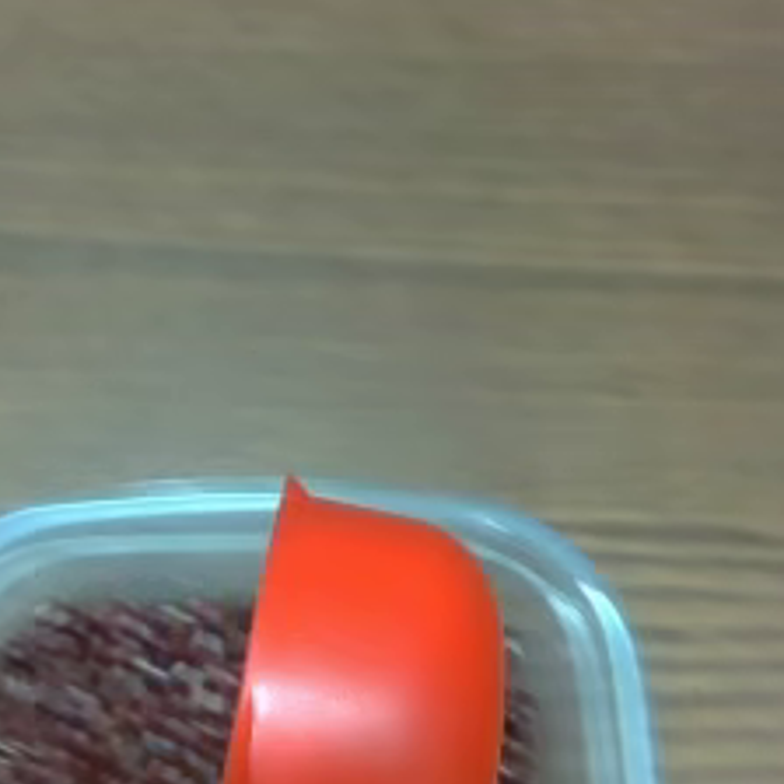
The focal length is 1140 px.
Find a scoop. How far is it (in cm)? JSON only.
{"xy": [365, 747], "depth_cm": 11.5}
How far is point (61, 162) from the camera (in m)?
0.36
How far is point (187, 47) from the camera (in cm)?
38.2
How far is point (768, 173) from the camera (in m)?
0.37
